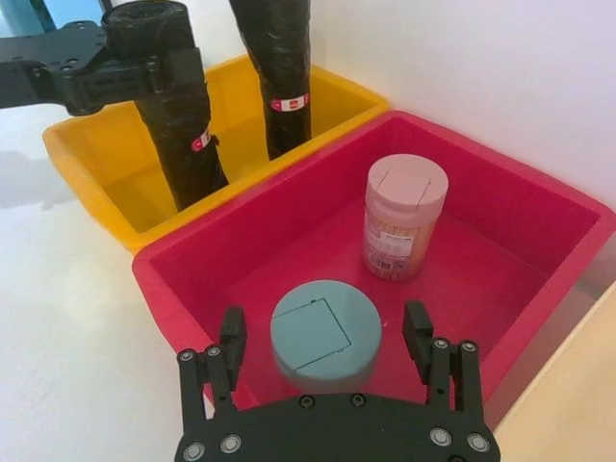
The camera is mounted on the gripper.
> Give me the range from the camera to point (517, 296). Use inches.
10.3 in.
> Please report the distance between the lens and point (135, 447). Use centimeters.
That's 21.3 cm.
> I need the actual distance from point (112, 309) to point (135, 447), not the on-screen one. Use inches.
Estimated: 3.8 in.
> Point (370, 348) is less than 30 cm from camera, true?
Yes
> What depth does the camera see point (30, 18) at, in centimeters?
163.4 cm from the camera.
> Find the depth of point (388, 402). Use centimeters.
Approximately 10.6 cm.
